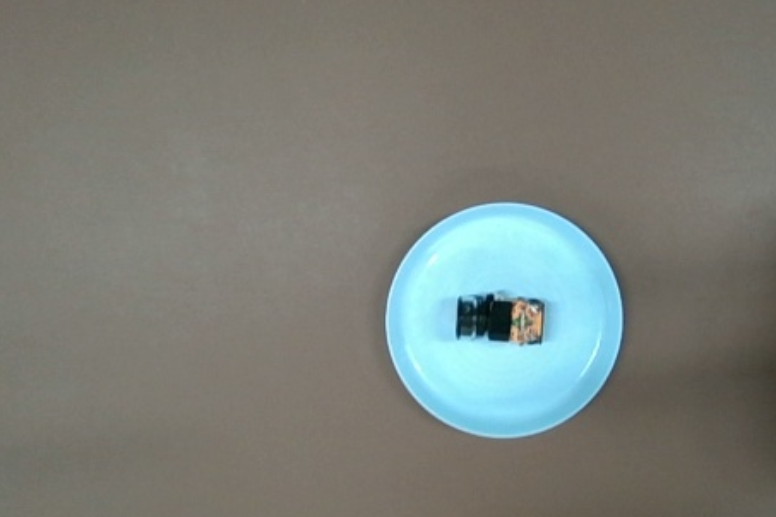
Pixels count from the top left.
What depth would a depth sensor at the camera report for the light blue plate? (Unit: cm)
54.2 centimetres
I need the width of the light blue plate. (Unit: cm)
18.6 centimetres
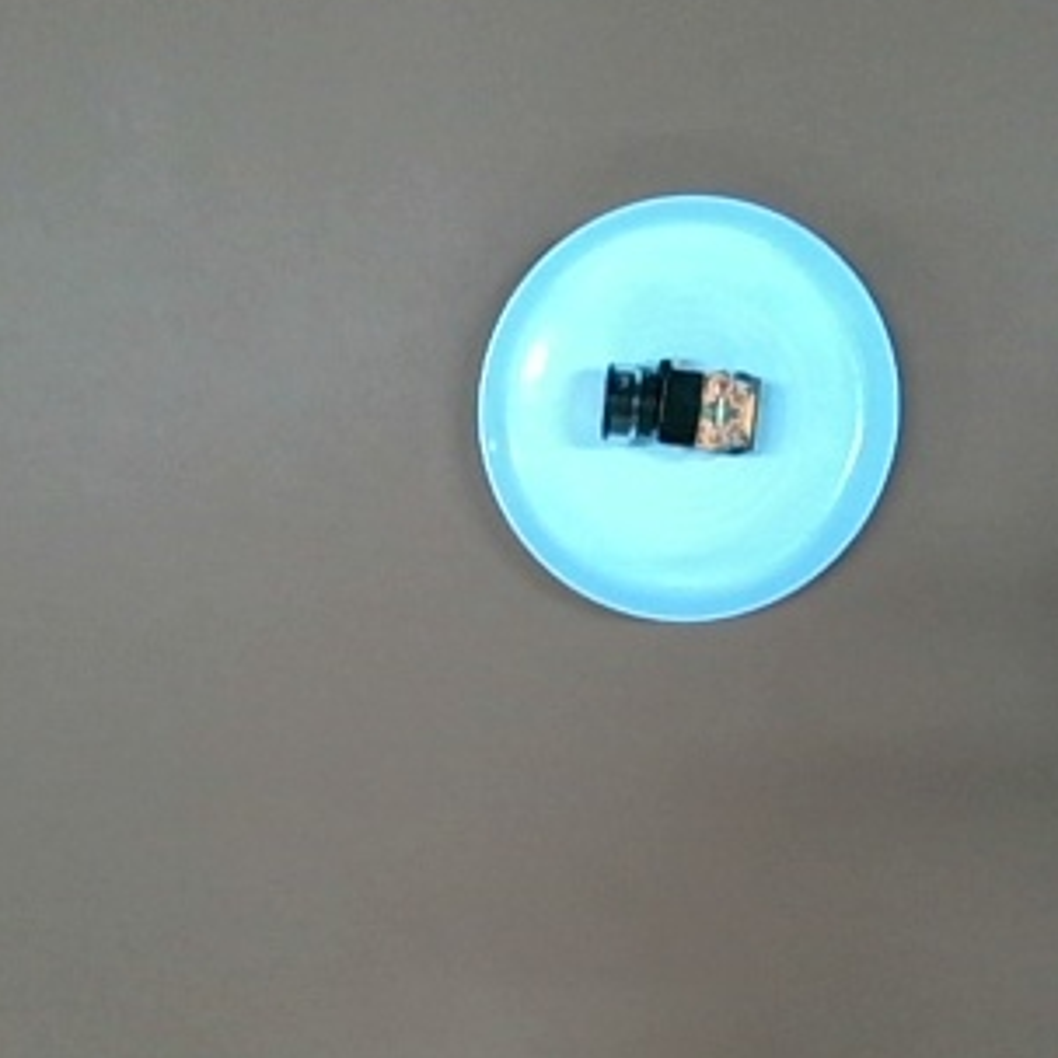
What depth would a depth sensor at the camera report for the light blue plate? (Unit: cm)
59.9 centimetres
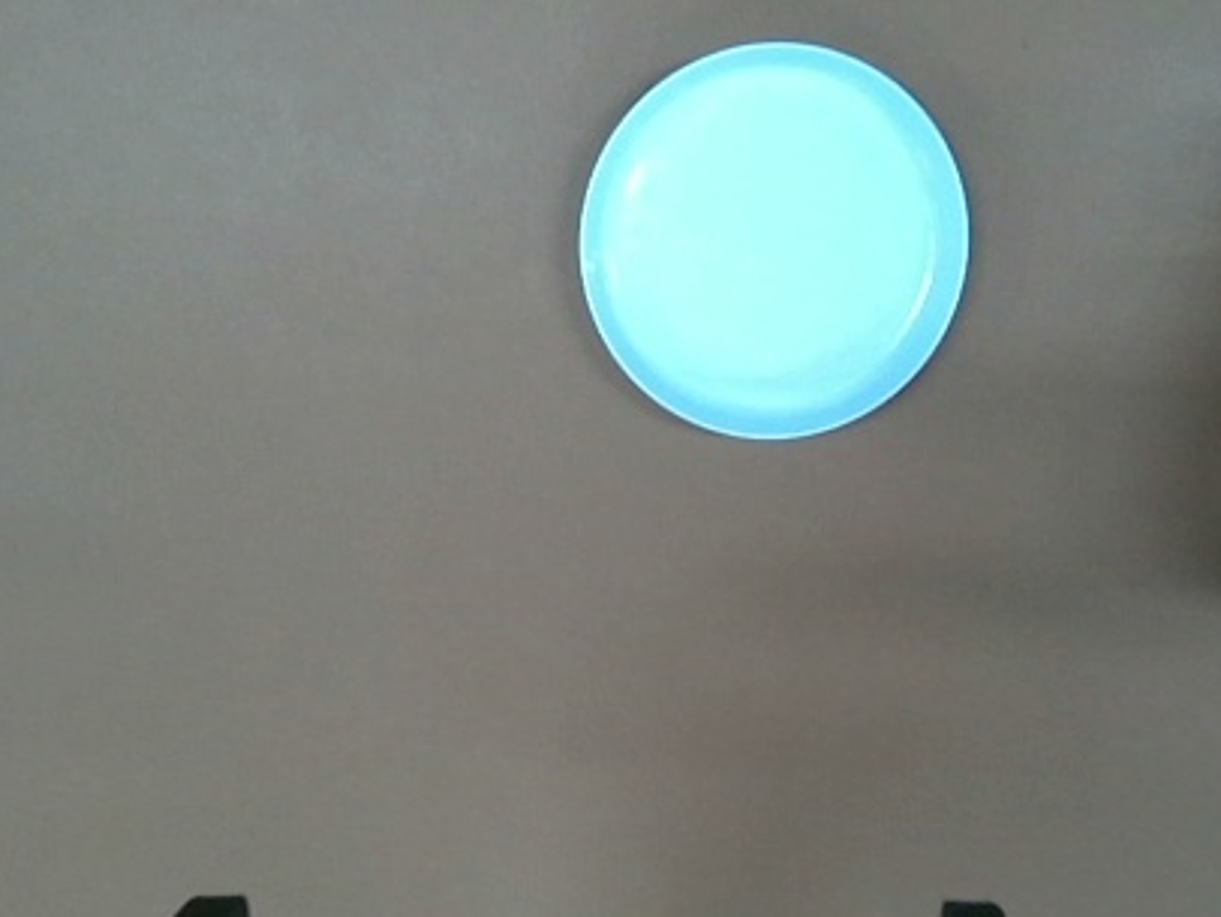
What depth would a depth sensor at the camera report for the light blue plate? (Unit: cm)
56.3 centimetres
